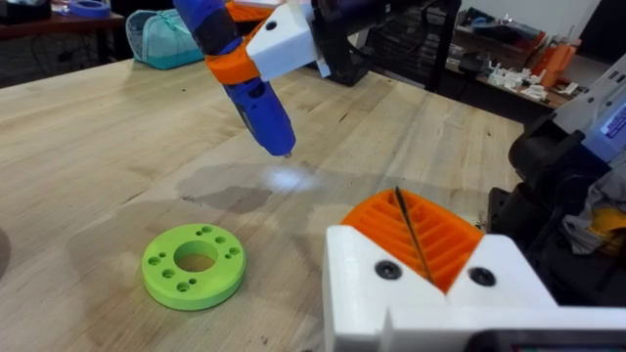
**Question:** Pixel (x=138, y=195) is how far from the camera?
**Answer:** 15.4 in or so.

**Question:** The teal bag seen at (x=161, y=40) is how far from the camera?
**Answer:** 25.0 in or so.

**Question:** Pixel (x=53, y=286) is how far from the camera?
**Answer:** 11.4 in or so.

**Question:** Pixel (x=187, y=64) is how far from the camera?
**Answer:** 27.6 in or so.

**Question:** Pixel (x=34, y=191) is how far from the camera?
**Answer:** 14.4 in or so.

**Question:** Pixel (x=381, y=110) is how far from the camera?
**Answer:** 27.9 in or so.

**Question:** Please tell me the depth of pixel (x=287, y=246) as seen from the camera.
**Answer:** 14.8 in.

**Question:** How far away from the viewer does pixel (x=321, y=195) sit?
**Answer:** About 17.8 in from the camera.

